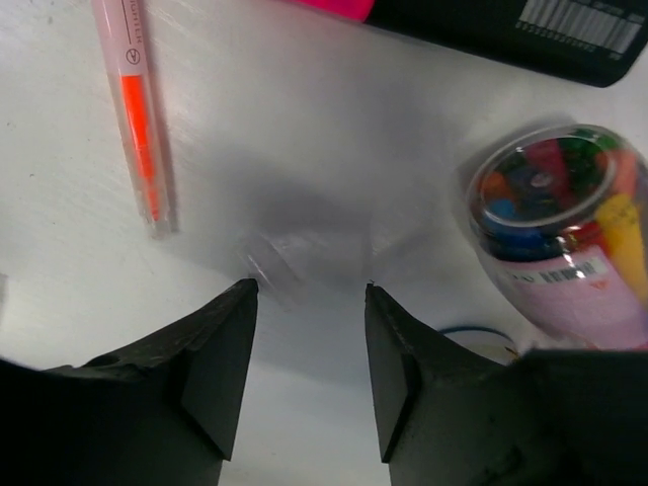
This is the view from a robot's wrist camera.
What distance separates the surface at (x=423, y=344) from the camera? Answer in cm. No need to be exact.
9 centimeters
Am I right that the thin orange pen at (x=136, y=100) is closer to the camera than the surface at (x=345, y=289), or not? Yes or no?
yes
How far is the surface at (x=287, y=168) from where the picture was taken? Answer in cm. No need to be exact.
13 centimeters
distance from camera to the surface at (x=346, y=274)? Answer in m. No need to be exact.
0.15 meters
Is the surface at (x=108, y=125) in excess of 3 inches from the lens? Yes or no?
yes
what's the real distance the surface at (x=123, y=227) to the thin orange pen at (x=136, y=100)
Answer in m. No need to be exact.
0.05 meters
